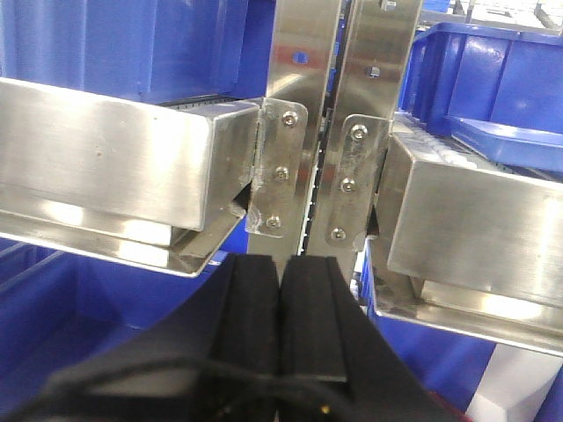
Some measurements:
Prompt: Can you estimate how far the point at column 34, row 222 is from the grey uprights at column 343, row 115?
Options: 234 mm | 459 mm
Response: 234 mm

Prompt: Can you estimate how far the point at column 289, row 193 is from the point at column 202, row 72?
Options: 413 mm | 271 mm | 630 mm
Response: 271 mm

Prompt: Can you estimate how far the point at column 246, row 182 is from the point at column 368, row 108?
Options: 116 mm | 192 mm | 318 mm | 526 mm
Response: 116 mm

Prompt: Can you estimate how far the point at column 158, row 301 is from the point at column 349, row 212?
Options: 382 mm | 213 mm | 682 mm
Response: 682 mm

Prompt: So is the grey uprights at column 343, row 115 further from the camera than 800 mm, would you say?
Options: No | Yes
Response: No

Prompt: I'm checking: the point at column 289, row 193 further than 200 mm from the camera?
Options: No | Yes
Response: Yes

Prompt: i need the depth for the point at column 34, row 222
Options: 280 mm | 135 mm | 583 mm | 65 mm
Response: 280 mm

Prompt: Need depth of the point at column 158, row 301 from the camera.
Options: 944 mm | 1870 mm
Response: 944 mm

